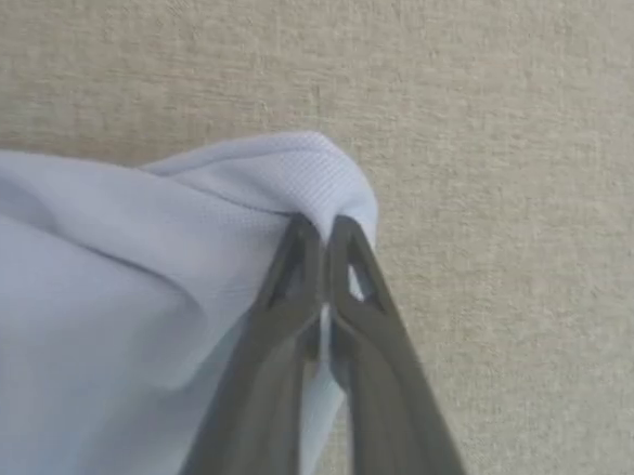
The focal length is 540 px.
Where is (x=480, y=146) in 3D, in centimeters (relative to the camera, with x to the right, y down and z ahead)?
(5.3, -2.9, 17.0)

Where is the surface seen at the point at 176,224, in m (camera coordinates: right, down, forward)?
(-0.034, -0.003, 0.128)

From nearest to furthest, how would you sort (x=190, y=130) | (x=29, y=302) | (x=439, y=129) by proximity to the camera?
(x=29, y=302)
(x=190, y=130)
(x=439, y=129)

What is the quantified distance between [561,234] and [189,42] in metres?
0.134

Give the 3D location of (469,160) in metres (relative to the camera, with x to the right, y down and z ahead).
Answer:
(0.049, -0.025, 0.169)

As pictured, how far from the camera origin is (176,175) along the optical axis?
130 mm

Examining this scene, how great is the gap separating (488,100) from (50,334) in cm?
14.2

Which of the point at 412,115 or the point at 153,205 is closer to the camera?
the point at 153,205

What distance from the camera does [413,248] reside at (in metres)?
0.164

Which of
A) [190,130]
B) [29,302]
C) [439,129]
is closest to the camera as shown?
[29,302]

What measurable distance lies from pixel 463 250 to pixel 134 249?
0.323ft

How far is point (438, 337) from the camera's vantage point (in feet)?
0.551

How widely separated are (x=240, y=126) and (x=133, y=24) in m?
0.039

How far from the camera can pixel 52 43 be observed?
0.132 meters

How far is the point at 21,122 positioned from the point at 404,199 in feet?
0.354

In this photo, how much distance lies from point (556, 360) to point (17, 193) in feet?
0.549

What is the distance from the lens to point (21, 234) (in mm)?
120

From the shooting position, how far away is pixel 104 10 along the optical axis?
135mm

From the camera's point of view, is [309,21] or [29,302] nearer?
[29,302]

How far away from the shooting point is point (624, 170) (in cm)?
18.8

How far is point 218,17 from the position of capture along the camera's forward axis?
0.471ft

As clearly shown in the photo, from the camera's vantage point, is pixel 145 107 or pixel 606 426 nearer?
pixel 145 107

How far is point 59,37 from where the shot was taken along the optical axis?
0.132m
